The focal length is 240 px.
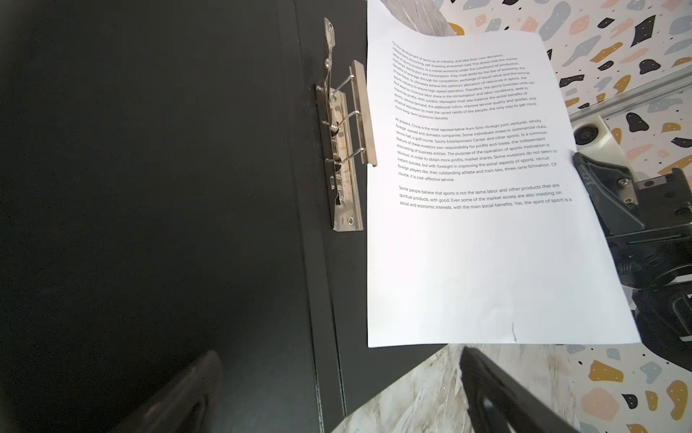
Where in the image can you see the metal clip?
(346,150)

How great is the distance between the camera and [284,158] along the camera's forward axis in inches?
5.47

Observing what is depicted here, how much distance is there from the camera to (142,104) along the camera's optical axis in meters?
0.100

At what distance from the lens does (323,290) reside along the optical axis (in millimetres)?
143

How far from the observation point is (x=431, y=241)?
200 millimetres

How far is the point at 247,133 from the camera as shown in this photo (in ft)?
0.416

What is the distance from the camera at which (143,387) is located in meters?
0.086

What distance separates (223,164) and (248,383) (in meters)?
0.095

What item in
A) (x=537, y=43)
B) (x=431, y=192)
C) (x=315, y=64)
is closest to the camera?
(x=315, y=64)

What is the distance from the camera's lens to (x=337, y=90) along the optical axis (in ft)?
0.583

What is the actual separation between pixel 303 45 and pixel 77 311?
17.5cm

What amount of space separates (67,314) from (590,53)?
0.745 metres

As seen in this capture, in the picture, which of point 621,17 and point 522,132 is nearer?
point 522,132

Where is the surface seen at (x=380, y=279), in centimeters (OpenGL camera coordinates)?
(2.9, -3.6, -17.7)

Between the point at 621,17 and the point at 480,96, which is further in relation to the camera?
the point at 621,17

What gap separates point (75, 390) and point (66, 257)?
0.129 ft

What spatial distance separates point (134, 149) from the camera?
0.314 ft

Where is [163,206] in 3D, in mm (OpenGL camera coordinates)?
(-72, 8, -98)
